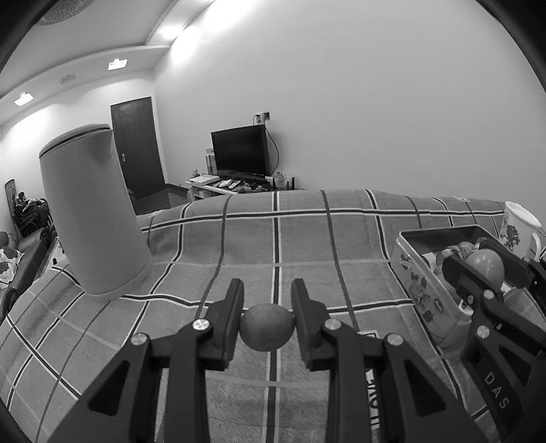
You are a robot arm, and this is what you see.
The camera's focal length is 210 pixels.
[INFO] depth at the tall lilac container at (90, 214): 7.3 in.
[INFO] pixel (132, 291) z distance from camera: 9.5 in.
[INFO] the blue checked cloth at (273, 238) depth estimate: 11.7 in.
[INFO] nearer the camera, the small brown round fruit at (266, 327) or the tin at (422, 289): The small brown round fruit.
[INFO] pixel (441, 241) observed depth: 9.2 in.
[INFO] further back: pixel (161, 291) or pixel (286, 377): Pixel (161, 291).
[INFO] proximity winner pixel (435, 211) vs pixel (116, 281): Pixel (116, 281).
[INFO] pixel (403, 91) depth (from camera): 31.6 in.
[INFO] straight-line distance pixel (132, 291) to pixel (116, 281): 1.1 in.
